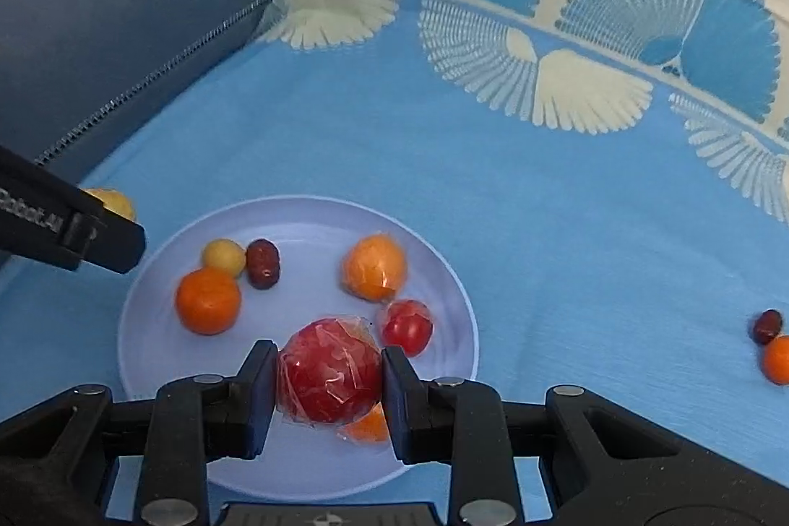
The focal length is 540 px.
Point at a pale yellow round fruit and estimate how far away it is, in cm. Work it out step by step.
Position in the image: (224, 252)
Endpoints: (204, 248), (245, 263)
Apparent size = √((245 − 204)² + (263 − 248)²) = 44 px
Actual size ≈ 2.7 cm
Depth = focal length × actual size ÷ apparent size = 540 × 2.7 ÷ 44 = 33.1 cm
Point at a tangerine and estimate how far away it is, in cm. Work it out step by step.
Position in the image: (208, 301)
Endpoints: (208, 267), (208, 334)
Apparent size = 334 − 267 = 67 px
Actual size ≈ 3.9 cm
Depth = focal length × actual size ÷ apparent size = 540 × 3.9 ÷ 67 = 31.4 cm
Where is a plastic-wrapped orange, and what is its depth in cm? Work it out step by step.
Position in the image: (372, 265)
Endpoints: (357, 296), (394, 240)
Apparent size = √((394 − 357)² + (296 − 240)²) = 67 px
Actual size ≈ 4.0 cm
Depth = focal length × actual size ÷ apparent size = 540 × 4.0 ÷ 67 = 32.2 cm
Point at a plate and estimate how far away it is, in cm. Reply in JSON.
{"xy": [304, 464], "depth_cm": 25.6}
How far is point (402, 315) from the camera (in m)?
0.299
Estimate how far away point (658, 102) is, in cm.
50.2
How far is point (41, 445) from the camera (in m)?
0.076
